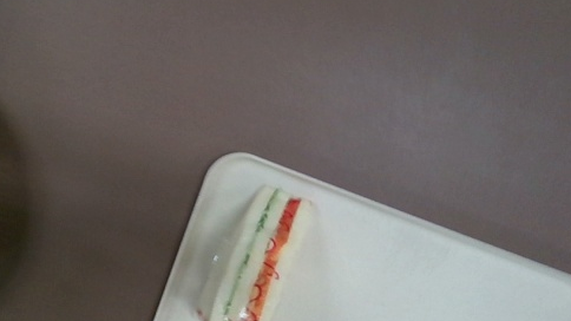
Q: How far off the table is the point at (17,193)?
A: It's 0.0 cm up.
